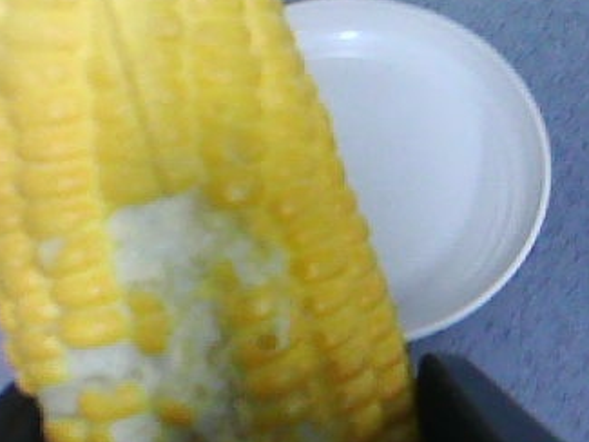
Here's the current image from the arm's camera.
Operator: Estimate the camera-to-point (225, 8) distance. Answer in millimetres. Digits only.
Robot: 94
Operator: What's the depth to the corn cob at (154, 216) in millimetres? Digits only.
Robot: 92
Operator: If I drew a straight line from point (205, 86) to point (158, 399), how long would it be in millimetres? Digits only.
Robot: 33
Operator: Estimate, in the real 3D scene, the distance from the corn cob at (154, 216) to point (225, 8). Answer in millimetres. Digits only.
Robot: 23
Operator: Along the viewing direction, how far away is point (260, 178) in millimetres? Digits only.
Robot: 95
